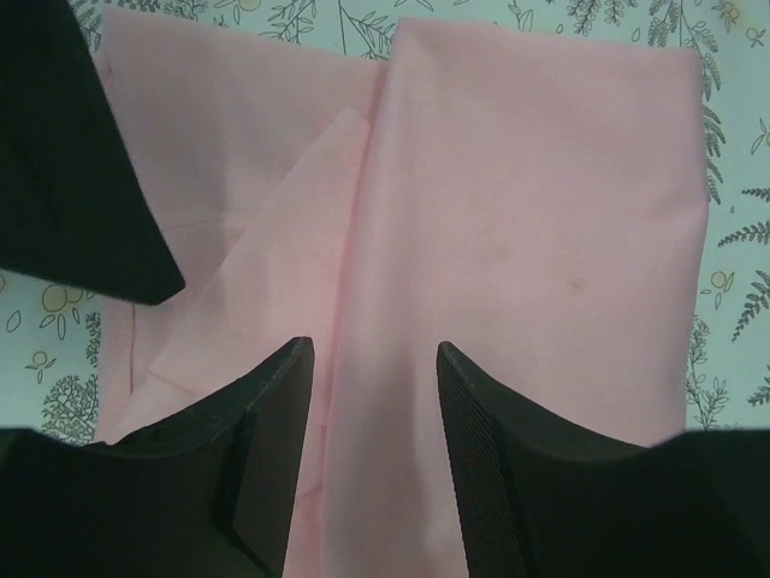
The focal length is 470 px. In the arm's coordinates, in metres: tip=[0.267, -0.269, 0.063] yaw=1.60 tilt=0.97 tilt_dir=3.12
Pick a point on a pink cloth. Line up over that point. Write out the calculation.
Pink cloth: at (517, 216)
Going straight down, the gripper lands at: (366, 348)
Error right in the picture ≈ 0.059 m
Error up in the picture ≈ 0.051 m
Picture right, in the arm's axes = (cos(yaw), sin(yaw)) = (cos(1.60), sin(1.60)) = (-0.029, 1.000)
Picture up, in the arm's axes = (-sin(yaw), cos(yaw)) = (-1.000, -0.029)
Move = error right * picture right + error up * picture up = 0.059 * (-0.029, 1.000) + 0.051 * (-1.000, -0.029) = (-0.053, 0.058) m
Target = tip + move = (0.267, -0.269) + (-0.053, 0.058) = (0.214, -0.211) m
Distance to move = sqrt((-0.053)^2 + 0.058^2) = 0.079 m
Already lined up (within 0.02 m)? 0.079 >= 0.02, so no
